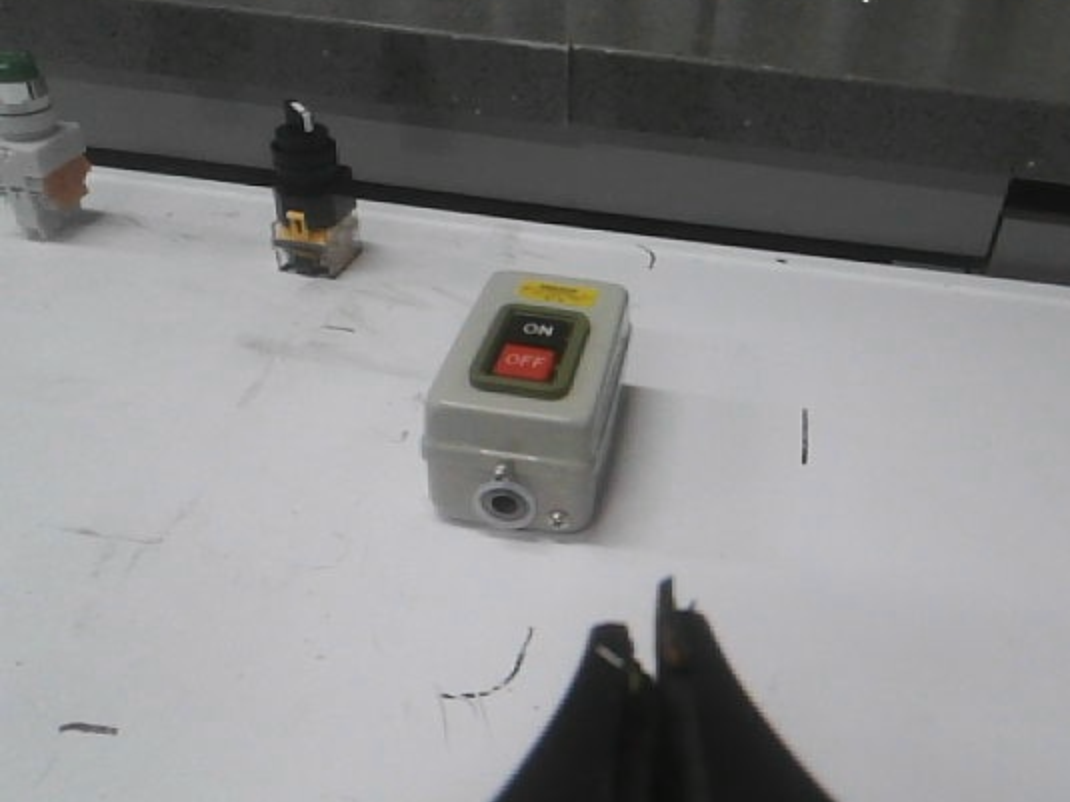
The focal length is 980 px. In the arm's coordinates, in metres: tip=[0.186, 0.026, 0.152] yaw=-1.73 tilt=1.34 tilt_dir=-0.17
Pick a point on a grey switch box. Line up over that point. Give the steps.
Grey switch box: at (527, 423)
Spot straight below the gripper: below the picture
Gap right in the picture ~ -0.035 m
Gap up in the picture ~ 0.179 m
Picture right, in the arm's axes = (cos(yaw), sin(yaw)) = (cos(-1.73), sin(-1.73)) = (-0.159, -0.987)
Picture up, in the arm's axes = (-sin(yaw), cos(yaw)) = (0.987, -0.159)
Move = gap right * picture right + gap up * picture up = -0.035 * (-0.159, -0.987) + 0.179 * (0.987, -0.159) = (0.182, 0.006) m
New position = tip + move = (0.186, 0.026) + (0.182, 0.006) = (0.368, 0.032) m
Distance to move = sqrt(0.182**2 + 0.006**2) = 0.182 m
Already lined up (within 0.02 m)? 0.182 >= 0.02, so no
